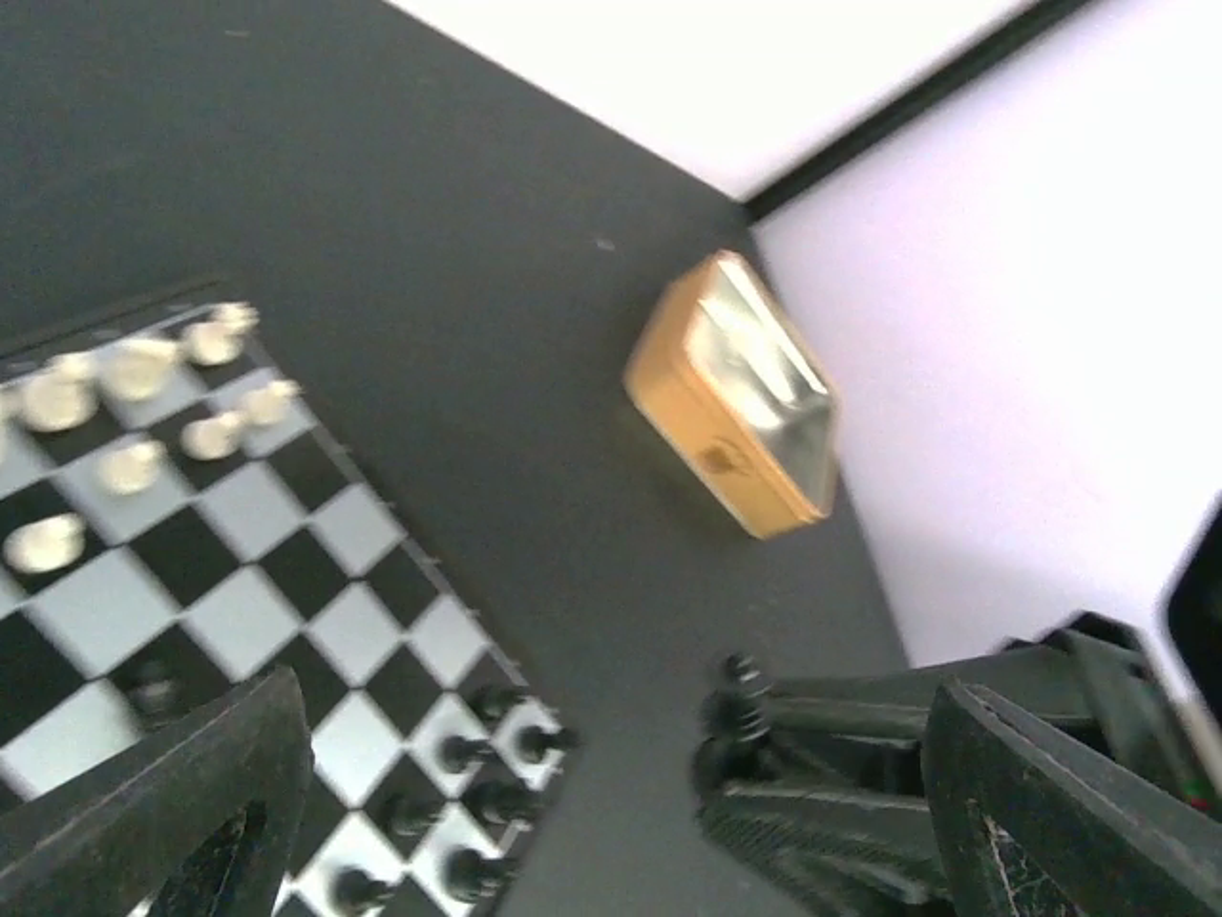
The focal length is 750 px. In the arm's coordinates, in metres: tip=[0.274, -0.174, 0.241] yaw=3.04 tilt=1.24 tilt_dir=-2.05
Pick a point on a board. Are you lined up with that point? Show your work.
Board: pixel (260, 558)
Spot straight below the gripper: (72, 873)
Gap right in the image ≈ 0.018 m
Gap up in the image ≈ 0.107 m
Image right, in the arm's axes = (cos(yaw), sin(yaw)) = (cos(3.04), sin(3.04)) = (-0.995, 0.101)
Image up, in the arm's axes = (-sin(yaw), cos(yaw)) = (-0.101, -0.995)
Move = gap right × image right + gap up × image up = 0.018 × (-0.995, 0.101) + 0.107 × (-0.101, -0.995) = (-0.029, -0.105) m
New position = tip + move = (0.274, -0.174) + (-0.029, -0.105) = (0.245, -0.279) m
Length of the move = √((-0.029)² + (-0.105)²) = 0.109 m
Lined up (within 0.02 m)? 0.109 ≥ 0.02, so no
